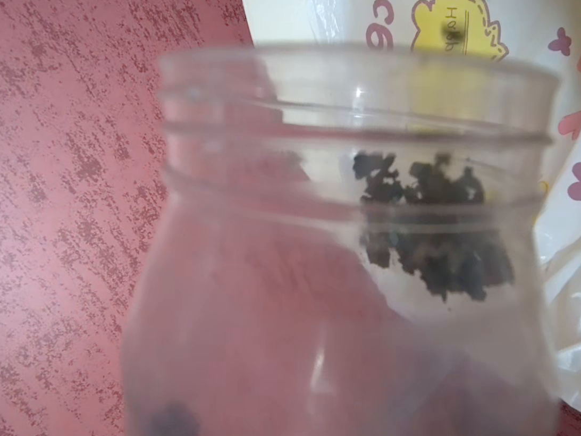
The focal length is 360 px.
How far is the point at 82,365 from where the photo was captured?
43.3cm

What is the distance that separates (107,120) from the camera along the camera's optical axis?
405 millimetres

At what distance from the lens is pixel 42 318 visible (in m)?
0.41

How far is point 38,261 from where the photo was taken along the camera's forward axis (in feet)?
1.31

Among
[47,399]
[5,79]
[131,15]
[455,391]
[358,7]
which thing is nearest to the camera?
[455,391]

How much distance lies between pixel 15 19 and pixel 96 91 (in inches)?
3.36

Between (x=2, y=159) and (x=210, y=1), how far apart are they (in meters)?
0.27

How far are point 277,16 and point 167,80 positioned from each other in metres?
0.24

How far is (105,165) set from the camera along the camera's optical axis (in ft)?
1.35

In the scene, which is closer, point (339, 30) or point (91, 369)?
point (339, 30)

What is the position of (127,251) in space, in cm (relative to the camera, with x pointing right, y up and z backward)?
(-18.3, -3.5, -43.3)

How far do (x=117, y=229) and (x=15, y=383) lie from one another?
175mm

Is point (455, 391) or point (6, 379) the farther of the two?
point (6, 379)

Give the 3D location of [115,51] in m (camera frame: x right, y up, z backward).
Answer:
(-0.185, 0.168, -0.398)

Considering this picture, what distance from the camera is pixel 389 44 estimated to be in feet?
0.72

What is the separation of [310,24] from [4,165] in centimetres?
33.7

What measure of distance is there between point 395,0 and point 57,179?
14.39 inches

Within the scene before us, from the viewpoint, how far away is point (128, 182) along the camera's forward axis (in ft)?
1.39

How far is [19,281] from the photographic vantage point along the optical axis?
397 millimetres

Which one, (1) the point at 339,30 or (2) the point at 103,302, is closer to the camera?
(1) the point at 339,30

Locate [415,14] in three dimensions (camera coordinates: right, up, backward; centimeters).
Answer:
(8.3, 12.5, -22.3)

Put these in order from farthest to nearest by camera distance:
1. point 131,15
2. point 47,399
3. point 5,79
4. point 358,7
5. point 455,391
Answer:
point 47,399
point 131,15
point 5,79
point 358,7
point 455,391

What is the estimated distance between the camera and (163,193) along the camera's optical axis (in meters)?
0.44
